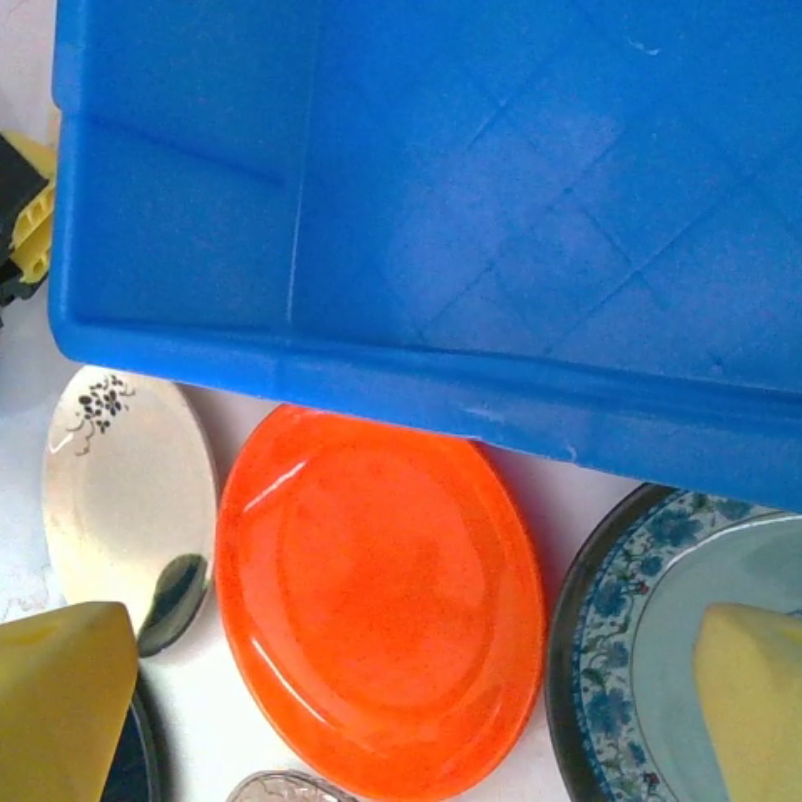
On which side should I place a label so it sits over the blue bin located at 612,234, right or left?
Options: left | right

right

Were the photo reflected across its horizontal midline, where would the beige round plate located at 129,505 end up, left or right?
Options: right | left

left

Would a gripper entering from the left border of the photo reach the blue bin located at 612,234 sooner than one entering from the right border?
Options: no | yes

no

